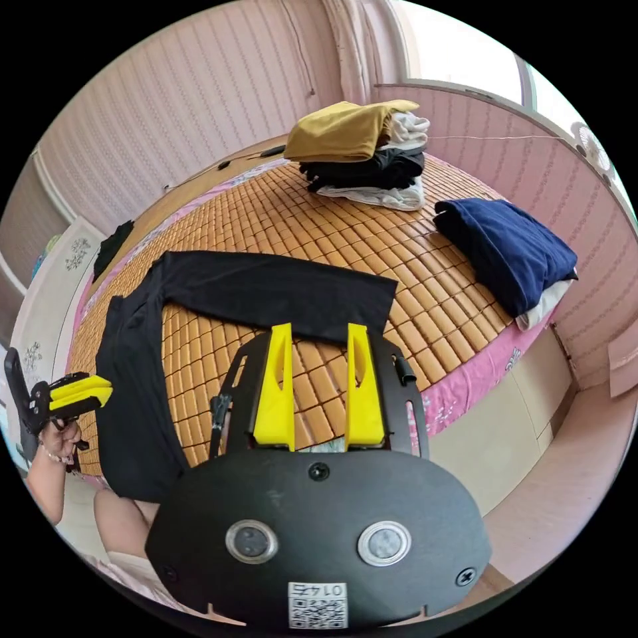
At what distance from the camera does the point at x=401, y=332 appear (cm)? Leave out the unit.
18.8
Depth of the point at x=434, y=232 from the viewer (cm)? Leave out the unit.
24.1
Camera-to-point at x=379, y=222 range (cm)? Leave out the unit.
26.9
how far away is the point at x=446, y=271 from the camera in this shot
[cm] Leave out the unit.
20.8
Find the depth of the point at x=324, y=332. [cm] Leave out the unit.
20.3
